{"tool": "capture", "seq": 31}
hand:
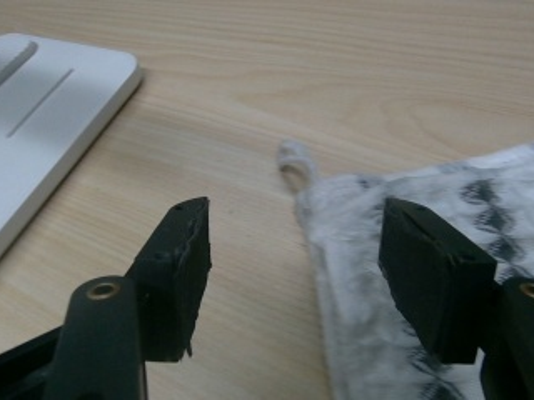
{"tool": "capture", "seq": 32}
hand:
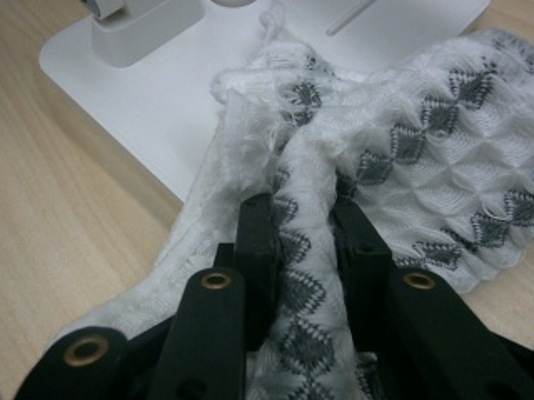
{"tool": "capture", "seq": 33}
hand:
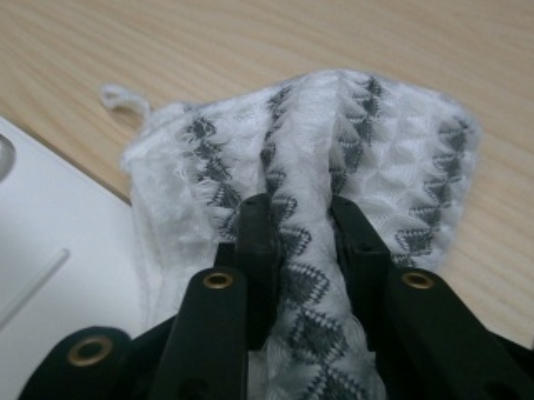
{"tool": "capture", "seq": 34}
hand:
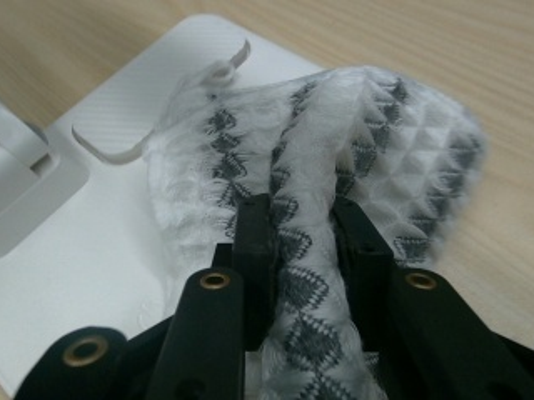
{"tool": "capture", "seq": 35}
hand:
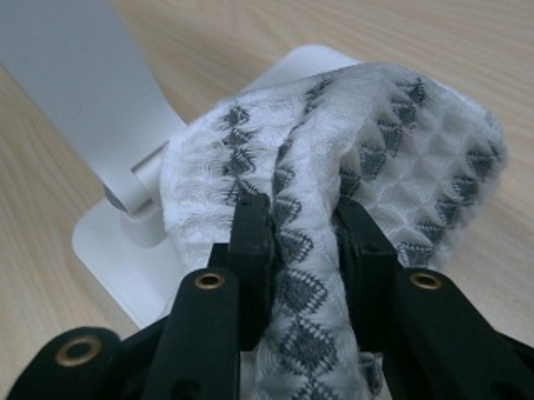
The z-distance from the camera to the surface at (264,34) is twenty-five centimetres.
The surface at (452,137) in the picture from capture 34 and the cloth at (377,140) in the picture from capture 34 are three centimetres apart.
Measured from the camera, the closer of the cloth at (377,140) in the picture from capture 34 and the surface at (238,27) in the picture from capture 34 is the cloth at (377,140) in the picture from capture 34.
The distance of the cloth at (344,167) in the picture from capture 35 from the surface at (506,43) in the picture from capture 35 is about twenty centimetres.
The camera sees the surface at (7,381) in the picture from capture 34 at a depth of twelve centimetres.
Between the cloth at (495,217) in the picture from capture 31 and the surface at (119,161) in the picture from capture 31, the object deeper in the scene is the surface at (119,161) in the picture from capture 31.
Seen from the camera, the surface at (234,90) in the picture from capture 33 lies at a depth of sixteen centimetres.
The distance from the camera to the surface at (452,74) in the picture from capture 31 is nineteen centimetres.
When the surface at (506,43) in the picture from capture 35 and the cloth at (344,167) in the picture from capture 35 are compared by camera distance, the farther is the surface at (506,43) in the picture from capture 35.
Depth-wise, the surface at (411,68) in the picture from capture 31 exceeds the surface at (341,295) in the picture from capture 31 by eight centimetres.
